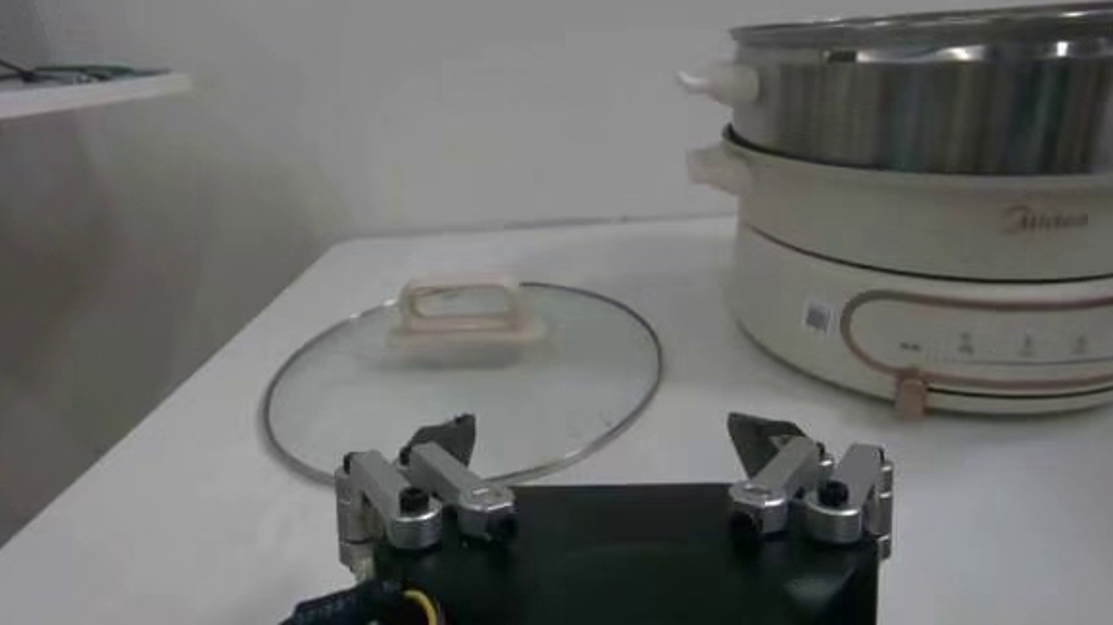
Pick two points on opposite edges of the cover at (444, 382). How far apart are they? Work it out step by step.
Actual size: about 28.1 cm
Endpoints: (272, 382), (658, 382)
Size in the image = 658 - 272 = 386 px
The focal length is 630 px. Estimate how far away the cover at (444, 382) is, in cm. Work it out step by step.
Distance from the camera = focal length * actual size / size in the image = 630 * 28.1 / 386 = 45.9 cm
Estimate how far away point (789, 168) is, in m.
0.376
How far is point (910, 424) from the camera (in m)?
0.372
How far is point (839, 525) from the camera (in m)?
0.146
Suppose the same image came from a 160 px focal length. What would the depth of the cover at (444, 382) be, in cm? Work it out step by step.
Distance from the camera = focal length * actual size / size in the image = 160 * 28.1 / 386 = 11.6 cm
